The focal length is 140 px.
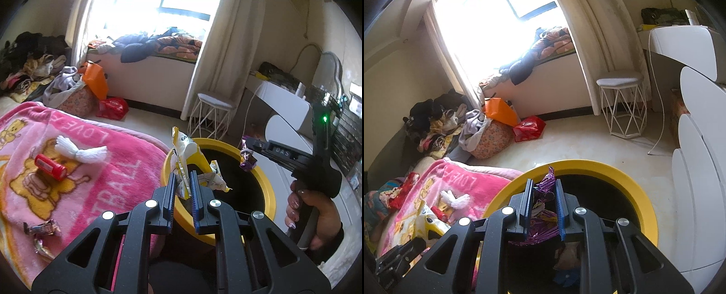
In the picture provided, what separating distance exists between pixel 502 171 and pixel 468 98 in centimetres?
169.9

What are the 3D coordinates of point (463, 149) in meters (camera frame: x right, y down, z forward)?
(-0.954, 0.020, 1.462)

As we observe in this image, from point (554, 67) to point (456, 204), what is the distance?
128.9 centimetres

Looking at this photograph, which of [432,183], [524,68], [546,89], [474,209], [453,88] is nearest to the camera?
[474,209]

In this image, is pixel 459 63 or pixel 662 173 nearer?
pixel 662 173

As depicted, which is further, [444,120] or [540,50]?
[444,120]

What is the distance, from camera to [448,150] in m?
1.456

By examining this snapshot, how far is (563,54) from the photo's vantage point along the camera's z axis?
3.440 feet

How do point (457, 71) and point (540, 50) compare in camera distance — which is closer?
point (540, 50)

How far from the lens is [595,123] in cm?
123.8

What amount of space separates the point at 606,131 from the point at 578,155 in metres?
0.328

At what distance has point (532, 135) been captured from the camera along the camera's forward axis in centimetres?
146.9

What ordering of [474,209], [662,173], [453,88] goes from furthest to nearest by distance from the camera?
[453,88] → [662,173] → [474,209]

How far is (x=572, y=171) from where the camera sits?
9.55 inches

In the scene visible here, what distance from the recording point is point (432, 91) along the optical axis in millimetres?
1806

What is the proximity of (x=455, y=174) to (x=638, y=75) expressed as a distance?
1137 mm

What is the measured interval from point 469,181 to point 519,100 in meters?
1.373

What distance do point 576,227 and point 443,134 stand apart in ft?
6.343

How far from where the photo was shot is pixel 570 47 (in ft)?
3.203

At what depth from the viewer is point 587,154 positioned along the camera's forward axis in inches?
39.22

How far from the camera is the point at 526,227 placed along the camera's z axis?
6.9cm

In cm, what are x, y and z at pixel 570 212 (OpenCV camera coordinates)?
(1.6, 4.1, 8.1)

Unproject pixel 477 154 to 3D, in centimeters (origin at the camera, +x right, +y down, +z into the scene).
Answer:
(-76.3, 8.0, 147.8)
